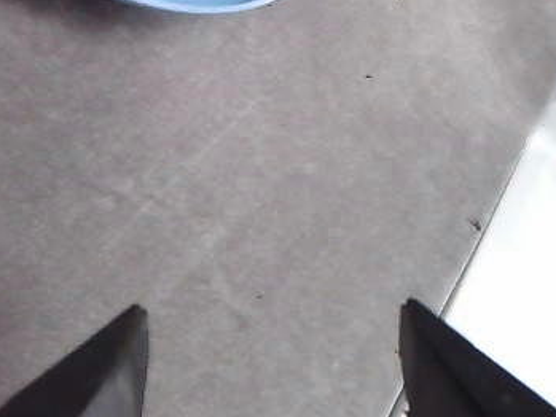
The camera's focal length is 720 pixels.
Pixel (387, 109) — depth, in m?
0.420 m
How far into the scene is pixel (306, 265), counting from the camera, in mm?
349 mm
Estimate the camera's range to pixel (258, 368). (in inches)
12.5 in
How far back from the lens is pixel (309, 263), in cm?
35.0 cm
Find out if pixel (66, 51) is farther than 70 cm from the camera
No
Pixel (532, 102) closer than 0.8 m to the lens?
Yes
